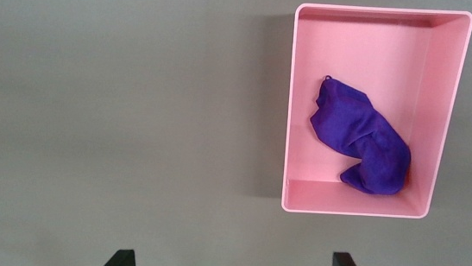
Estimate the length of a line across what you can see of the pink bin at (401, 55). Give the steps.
True span ≈ 25.2 cm
Opposite edges: (289, 105), (449, 116)
Apparent span = √((449 - 289)² + (116 - 105)²) = 160 px
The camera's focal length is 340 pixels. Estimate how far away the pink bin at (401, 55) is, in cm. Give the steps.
Distance = focal length · true span / apparent span = 340 · 25.2 / 160 = 53.5 cm
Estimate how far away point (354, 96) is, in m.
0.565
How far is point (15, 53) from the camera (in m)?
0.582
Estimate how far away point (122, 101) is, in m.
0.604
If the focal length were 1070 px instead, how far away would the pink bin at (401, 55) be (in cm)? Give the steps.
Distance = focal length · true span / apparent span = 1070 · 25.2 / 160 = 168.5 cm
